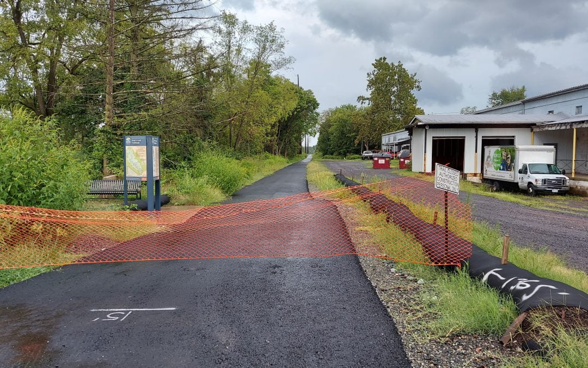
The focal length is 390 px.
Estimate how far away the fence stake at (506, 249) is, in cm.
458.2
